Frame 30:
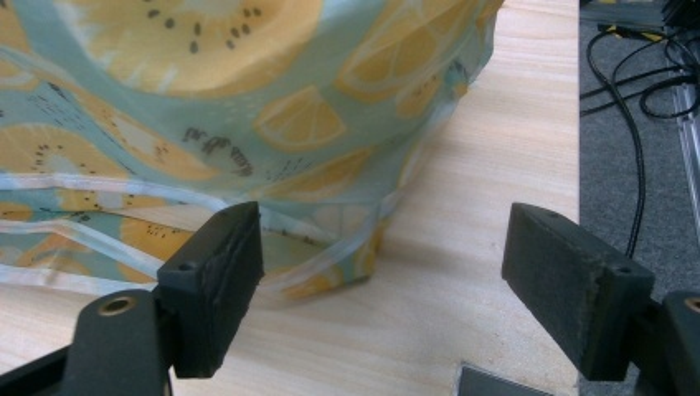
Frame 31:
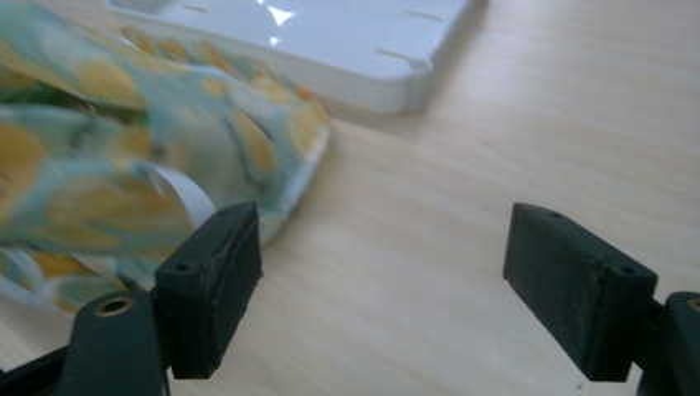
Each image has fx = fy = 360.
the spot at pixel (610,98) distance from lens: 26.3 cm
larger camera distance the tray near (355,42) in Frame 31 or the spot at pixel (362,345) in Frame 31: the tray near (355,42) in Frame 31
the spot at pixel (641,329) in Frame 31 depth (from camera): 6.6 cm
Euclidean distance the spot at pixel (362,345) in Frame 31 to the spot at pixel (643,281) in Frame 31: 14.9 cm
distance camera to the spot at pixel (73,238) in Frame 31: 16.1 cm
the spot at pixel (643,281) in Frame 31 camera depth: 6.4 cm
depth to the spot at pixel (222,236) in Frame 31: 7.8 cm
